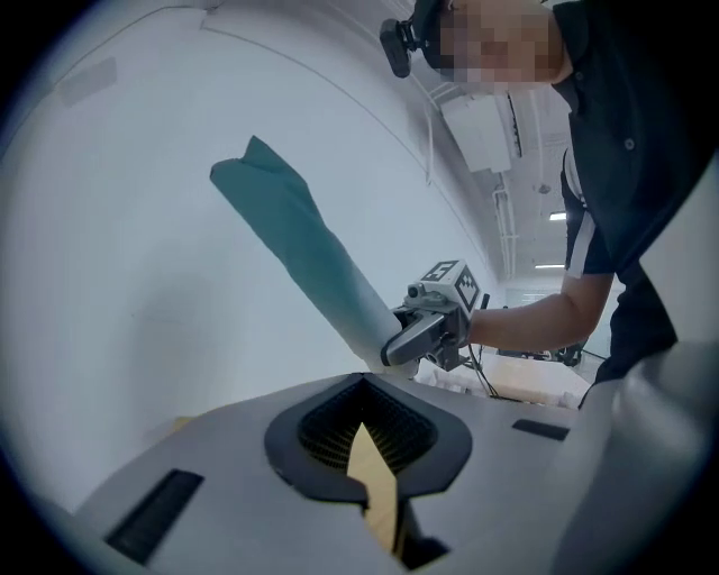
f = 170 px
depth reading for point 501,209 - 1991 millimetres
sensor-to-point 437,211 distance - 1198 millimetres
point 316,154 z-depth - 519 millimetres
distance camera to point 285,385 - 471 millimetres
